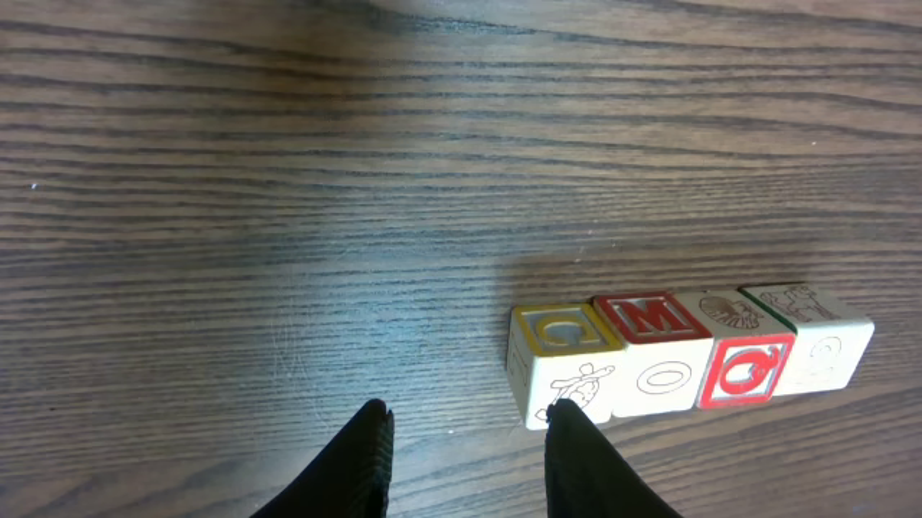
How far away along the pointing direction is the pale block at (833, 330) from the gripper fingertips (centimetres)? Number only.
5.9
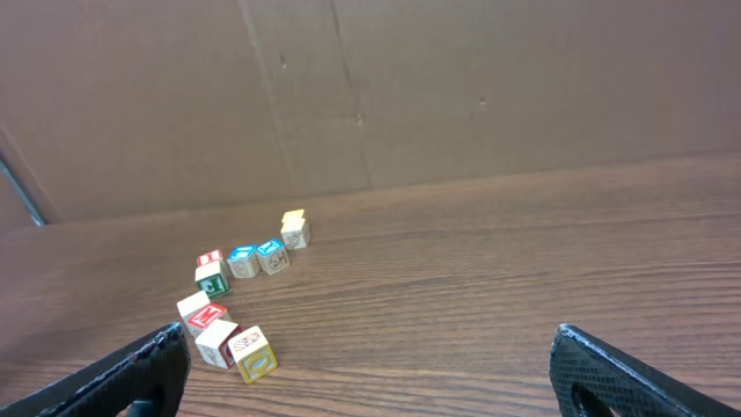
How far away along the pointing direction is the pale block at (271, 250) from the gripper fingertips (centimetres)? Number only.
33.1
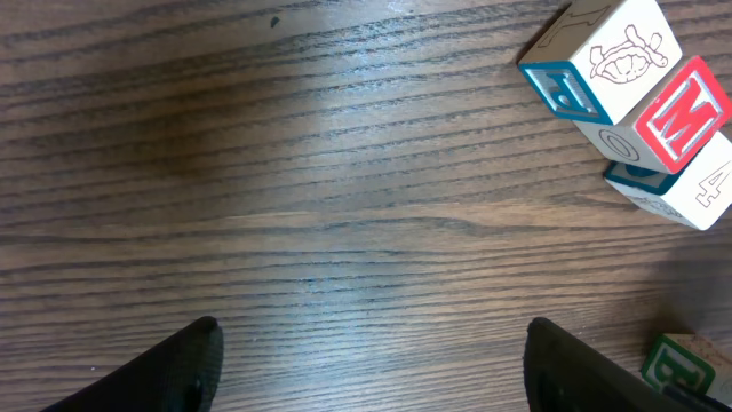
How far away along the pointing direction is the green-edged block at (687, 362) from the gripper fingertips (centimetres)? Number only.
6.4
